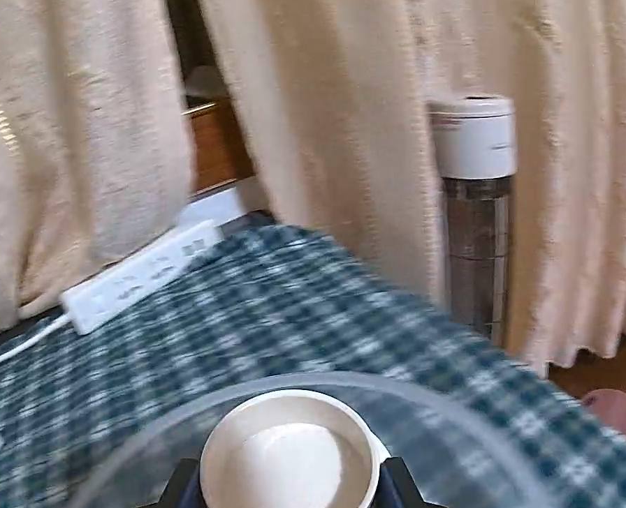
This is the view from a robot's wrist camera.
Q: What distance separates the spot at pixel (149, 414) from the camera? Measure in inches. A rough figure will do.
A: Roughly 10 inches
Q: At what distance from the camera does the spot at pixel (19, 207) appear? Measure in inches. A rough figure will do.
A: Roughly 16 inches
Q: How far off is the spot at pixel (437, 103) from whoever took this picture? Measure in inches. A rough figure will do.
A: Roughly 19 inches
Q: Please compute the straight-line distance between the spot at pixel (379, 487) and the spot at pixel (19, 444). Measure in inches. A rough figure will do.
A: Roughly 12 inches
Q: camera distance: the spot at pixel (19, 444) less than the spot at pixel (379, 487)? Yes or no?
A: No
Q: Camera-to-spot at pixel (295, 125) range? Measure in inches. A rough figure will do.
A: Roughly 21 inches
